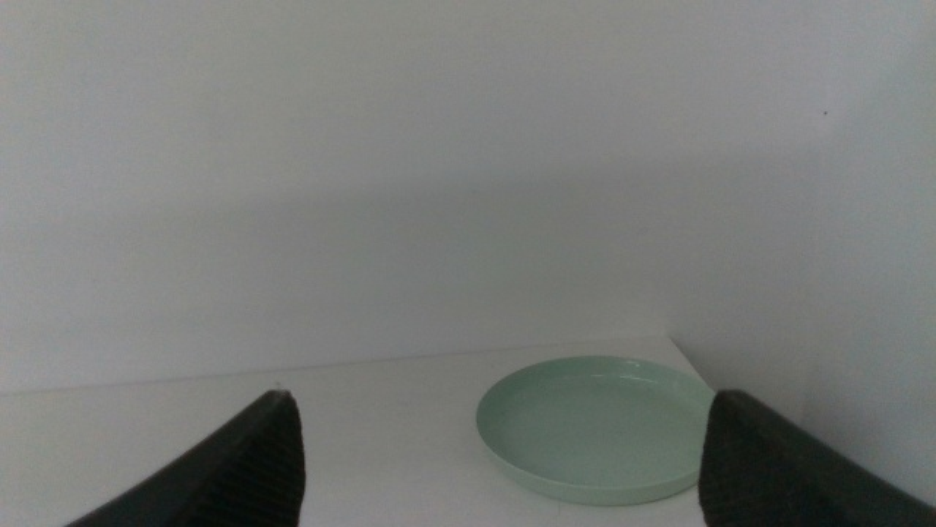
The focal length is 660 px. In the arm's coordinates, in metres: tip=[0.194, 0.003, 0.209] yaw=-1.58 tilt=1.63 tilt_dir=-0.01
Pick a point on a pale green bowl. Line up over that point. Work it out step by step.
Pale green bowl: at (600, 429)
Where the gripper would land: below the picture
Error right in the picture ≈ 0.084 m
Error up in the picture ≈ 0.352 m
Picture right, in the arm's axes = (cos(yaw), sin(yaw)) = (cos(-1.58), sin(-1.58)) = (-0.009, -1.000)
Picture up, in the arm's axes = (-sin(yaw), cos(yaw)) = (1.000, -0.009)
Move = error right * picture right + error up * picture up = 0.084 * (-0.009, -1.000) + 0.352 * (1.000, -0.009) = (0.351, -0.087) m
Target = tip + move = (0.194, 0.003) + (0.351, -0.087) = (0.545, -0.084) m
Length of the move = sqrt(0.351^2 + (-0.087)^2) = 0.362 m
Lined up before moving (within 0.02 m)? 0.362 >= 0.02, so no
